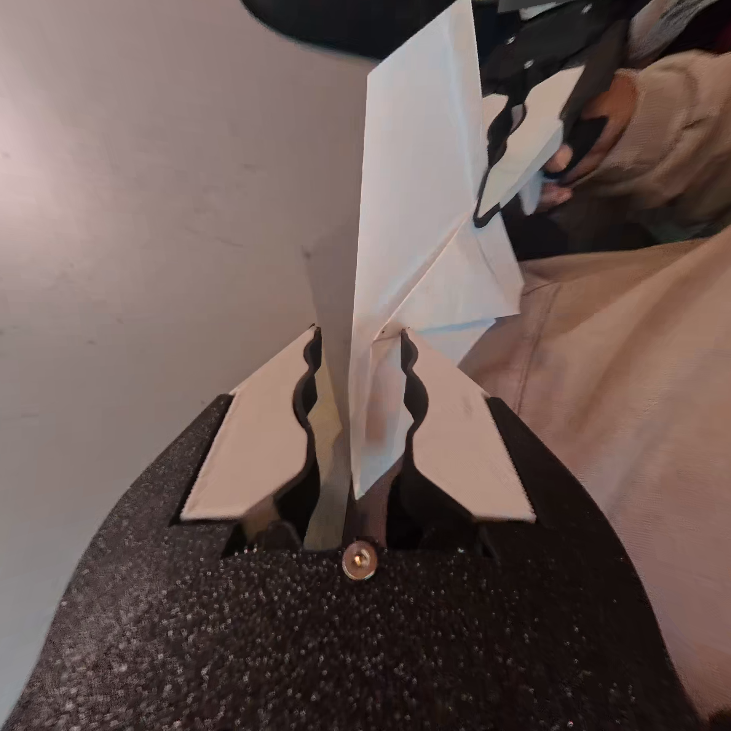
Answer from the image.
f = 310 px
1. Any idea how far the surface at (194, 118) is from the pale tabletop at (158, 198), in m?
0.071
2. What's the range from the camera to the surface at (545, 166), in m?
0.199
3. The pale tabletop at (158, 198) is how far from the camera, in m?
0.175
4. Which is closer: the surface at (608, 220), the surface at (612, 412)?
surface at (612, 412)
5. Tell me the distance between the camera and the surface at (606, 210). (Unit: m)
0.276
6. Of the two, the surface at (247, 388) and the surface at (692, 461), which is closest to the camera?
surface at (247, 388)
